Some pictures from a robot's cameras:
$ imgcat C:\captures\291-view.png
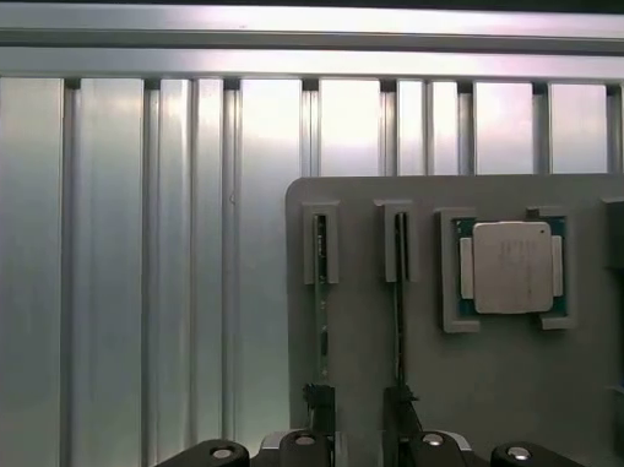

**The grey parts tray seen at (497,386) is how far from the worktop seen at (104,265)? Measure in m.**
0.203 meters

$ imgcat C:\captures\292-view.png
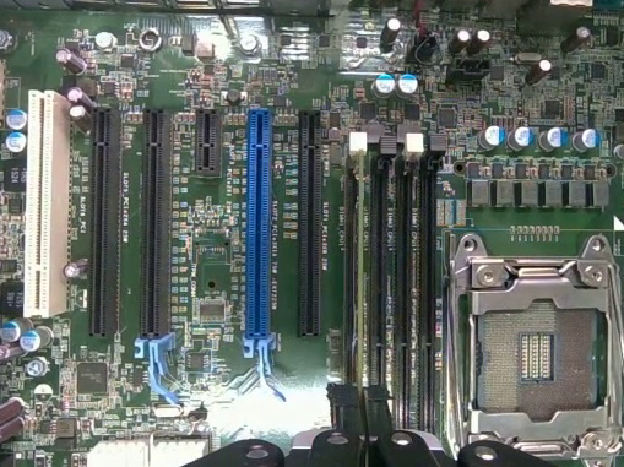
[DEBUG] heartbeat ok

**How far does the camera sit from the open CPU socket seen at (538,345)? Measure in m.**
0.199 meters

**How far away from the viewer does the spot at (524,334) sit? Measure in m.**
0.198 meters

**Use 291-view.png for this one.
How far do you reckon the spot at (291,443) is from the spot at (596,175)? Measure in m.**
0.211 meters

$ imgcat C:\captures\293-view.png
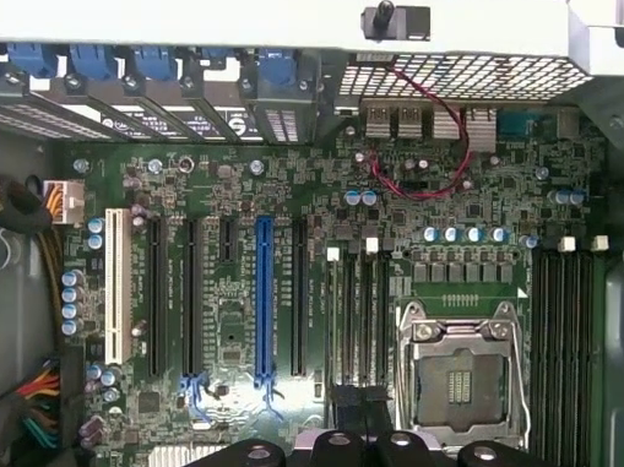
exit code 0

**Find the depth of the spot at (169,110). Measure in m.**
0.200 meters

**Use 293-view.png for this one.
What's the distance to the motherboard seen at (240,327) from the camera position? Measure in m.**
0.286 meters

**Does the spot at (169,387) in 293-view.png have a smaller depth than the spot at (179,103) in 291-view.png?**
no

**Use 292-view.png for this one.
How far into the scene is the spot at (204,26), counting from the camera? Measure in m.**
0.201 meters

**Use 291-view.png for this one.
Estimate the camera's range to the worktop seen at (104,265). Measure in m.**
0.244 meters

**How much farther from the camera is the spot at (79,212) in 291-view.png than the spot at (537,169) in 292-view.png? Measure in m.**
0.044 meters

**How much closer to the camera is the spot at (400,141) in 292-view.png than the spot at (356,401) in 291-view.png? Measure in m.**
0.037 meters

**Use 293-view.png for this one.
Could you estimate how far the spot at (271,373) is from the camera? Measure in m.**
0.280 meters

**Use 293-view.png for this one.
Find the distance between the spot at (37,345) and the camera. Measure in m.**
0.272 meters

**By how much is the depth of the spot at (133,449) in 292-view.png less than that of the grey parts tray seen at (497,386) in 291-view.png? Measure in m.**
0.040 meters

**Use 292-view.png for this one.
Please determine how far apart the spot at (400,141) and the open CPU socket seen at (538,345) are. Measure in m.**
0.103 meters

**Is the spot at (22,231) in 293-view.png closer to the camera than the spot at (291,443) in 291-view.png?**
no

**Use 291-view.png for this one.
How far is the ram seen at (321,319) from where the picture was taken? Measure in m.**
0.217 meters

